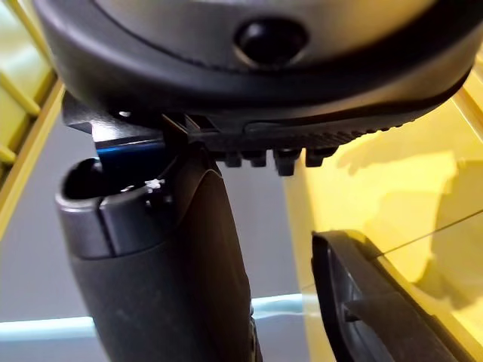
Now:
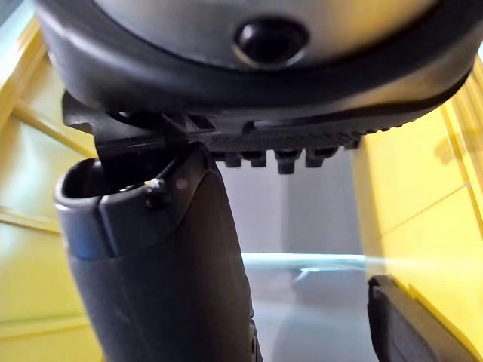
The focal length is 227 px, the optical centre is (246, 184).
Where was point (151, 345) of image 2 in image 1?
moved
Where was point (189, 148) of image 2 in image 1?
on the gripper
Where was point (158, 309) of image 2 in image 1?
moved
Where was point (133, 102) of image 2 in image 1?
on the gripper
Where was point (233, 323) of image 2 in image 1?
on the gripper
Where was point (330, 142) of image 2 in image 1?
on the gripper
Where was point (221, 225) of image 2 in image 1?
on the gripper
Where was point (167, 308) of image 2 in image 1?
moved
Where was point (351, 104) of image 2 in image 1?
on the gripper
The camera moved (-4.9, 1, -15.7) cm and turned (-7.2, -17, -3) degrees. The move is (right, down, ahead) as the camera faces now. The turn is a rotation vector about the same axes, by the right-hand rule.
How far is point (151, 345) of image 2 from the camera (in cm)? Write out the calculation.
Match in image 1: it moved, so can't triangulate
Depth ≈ 7.3 cm
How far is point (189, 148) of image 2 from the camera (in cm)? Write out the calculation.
Match in image 1: it moves with the camera, so can't triangulate
Depth ≈ 7.7 cm
